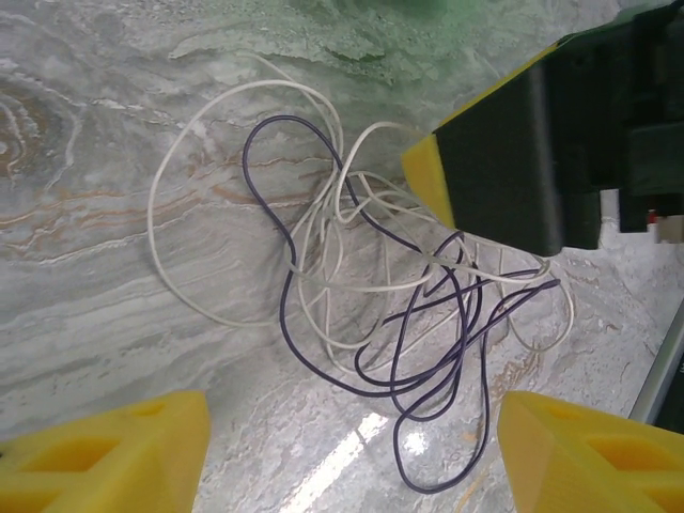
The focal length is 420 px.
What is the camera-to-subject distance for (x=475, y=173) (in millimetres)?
137

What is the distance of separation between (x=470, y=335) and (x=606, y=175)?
0.114m

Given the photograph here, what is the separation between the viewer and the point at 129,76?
16.4 centimetres

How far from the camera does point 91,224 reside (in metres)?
0.144

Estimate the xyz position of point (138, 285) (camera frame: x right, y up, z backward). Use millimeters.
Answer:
(-73, -10, -146)

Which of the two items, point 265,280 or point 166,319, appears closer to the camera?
point 166,319

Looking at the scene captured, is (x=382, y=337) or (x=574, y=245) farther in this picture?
(x=382, y=337)

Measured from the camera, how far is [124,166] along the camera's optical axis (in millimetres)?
154

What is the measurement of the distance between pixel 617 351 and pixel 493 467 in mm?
136

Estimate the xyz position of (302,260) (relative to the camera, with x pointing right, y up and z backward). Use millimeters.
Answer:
(-19, -1, -179)

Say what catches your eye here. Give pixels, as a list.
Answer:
- white cable (151,210)
- dark cable (282,309)

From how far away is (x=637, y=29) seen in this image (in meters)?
0.106

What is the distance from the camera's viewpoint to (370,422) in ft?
0.576

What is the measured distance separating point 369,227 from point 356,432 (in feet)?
0.300

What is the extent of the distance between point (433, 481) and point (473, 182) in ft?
0.430

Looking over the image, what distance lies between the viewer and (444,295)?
0.214 meters

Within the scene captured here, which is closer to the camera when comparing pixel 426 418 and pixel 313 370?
pixel 313 370

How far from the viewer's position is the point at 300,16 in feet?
0.706
